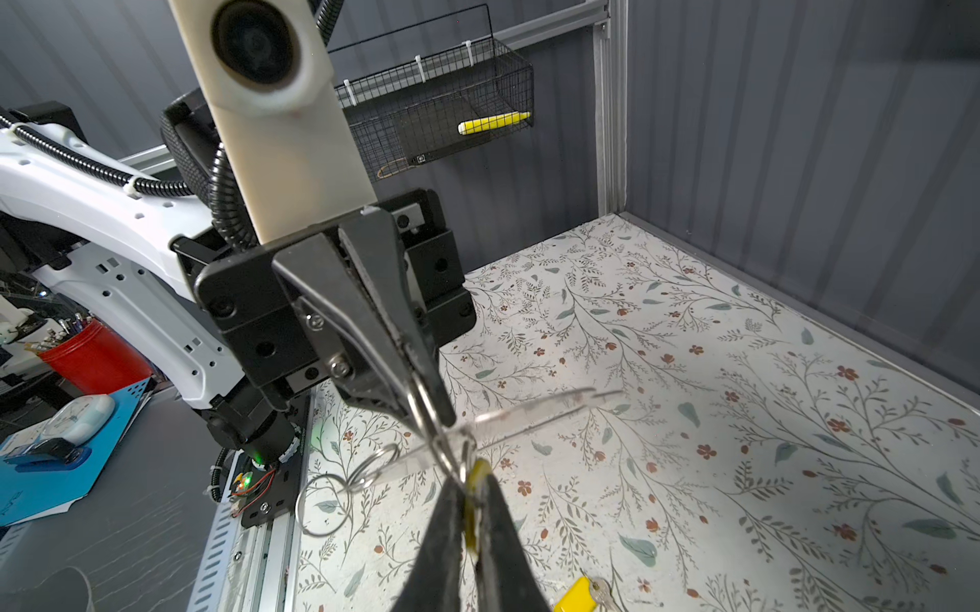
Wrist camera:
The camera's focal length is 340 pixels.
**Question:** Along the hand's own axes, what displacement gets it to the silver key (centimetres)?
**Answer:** right: 11.8, down: 27.2 and forward: 10.1

